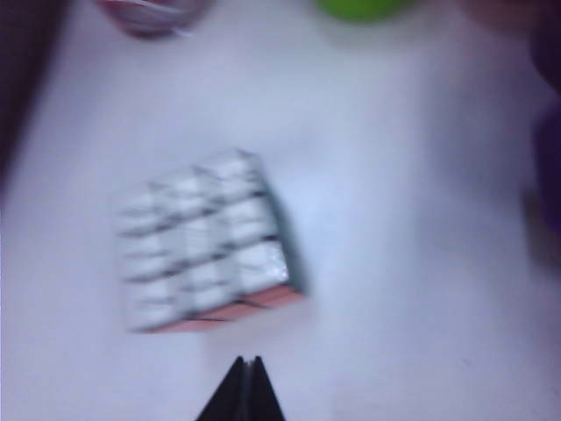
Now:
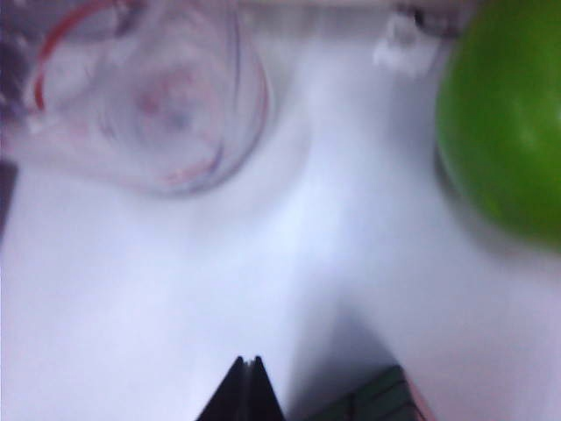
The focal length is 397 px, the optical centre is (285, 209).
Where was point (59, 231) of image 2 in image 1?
[80, 72]
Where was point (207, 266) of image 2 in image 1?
[172, 76]
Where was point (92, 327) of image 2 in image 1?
[99, 121]
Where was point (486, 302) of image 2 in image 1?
[334, 68]
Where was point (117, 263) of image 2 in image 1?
[116, 83]
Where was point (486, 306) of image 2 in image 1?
[334, 70]
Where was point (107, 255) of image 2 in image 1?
[110, 80]
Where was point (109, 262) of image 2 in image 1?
[111, 84]
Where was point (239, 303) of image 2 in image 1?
[191, 93]
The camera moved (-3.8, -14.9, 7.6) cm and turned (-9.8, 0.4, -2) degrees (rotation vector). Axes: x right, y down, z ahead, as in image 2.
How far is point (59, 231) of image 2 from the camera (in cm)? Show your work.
In image 1: (80, 72)
Lens distortion: small
Corrected for the turn = (80, 72) rotated by (9.8, -0.4, 2) degrees = (66, -18)
Shift in y = -18 - 231 = -249 px
Pixels from centre = -18 - 209 = -227 px
Depth = (focal length × move down - pixels from centre × move ahead) / shift = (397 × (-14.9) - (-227) × 7.6) / (-249) = (-5915.3 - (-1725.2)) / (-249) = -4190.1 / (-249) = 16.8 cm
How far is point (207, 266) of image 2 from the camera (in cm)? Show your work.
In image 1: (172, 76)
Lens distortion: small
Corrected for the turn = (172, 76) rotated by (9.8, -0.4, 2) degrees = (166, -10)
Shift in y = -10 - 266 = -276 px
Pixels from centre = -10 - 209 = -219 px
Depth = (focal length × move down - pixels from centre × move ahead) / shift = (397 × (-14.9) - (-219) × 7.6) / (-276) = (-5915.3 - (-1664.4)) / (-276) = -4250.9 / (-276) = 15.4 cm
